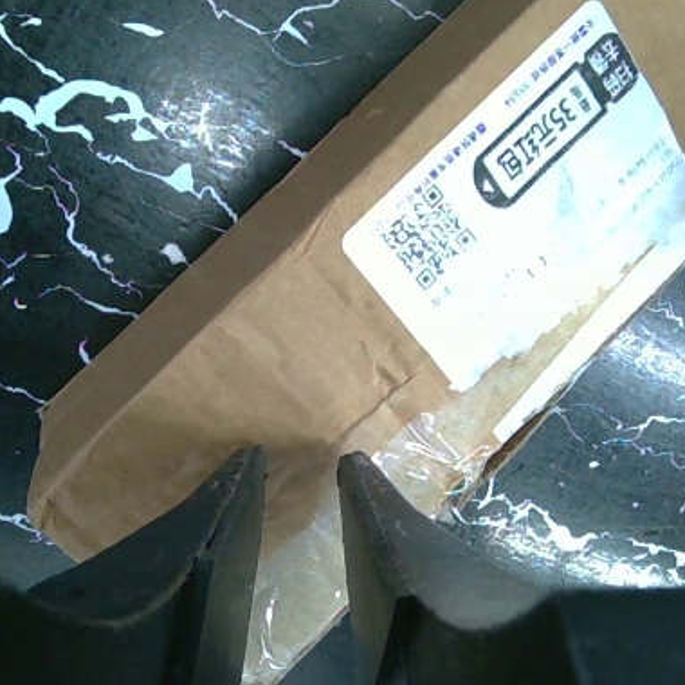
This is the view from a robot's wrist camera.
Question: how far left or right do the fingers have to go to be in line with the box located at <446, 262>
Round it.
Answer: right by 3 cm

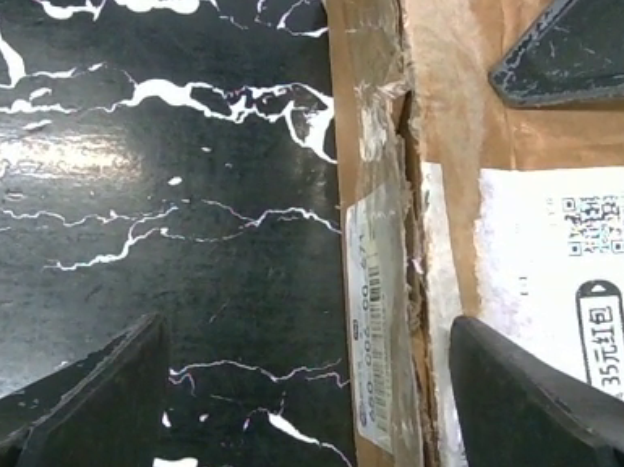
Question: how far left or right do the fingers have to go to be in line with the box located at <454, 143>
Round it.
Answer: right by 4 cm

